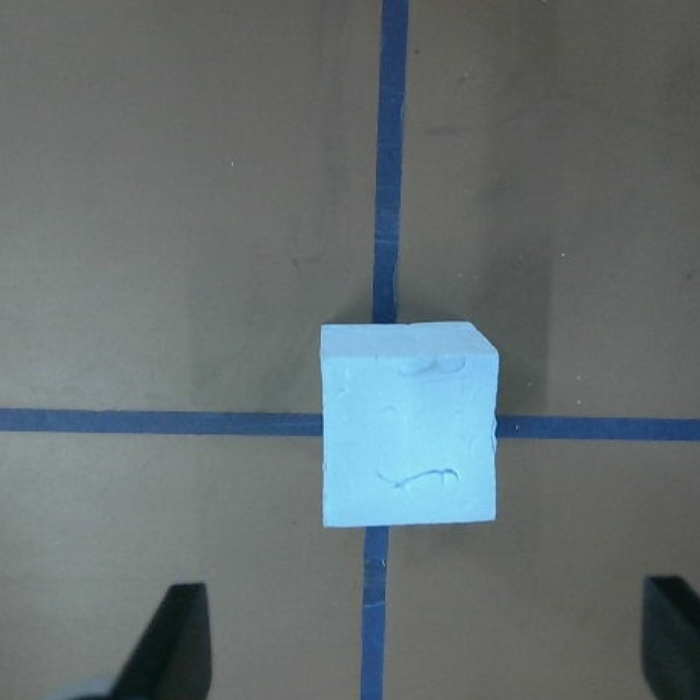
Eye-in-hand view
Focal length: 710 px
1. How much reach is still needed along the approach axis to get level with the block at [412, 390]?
About 80 millimeters
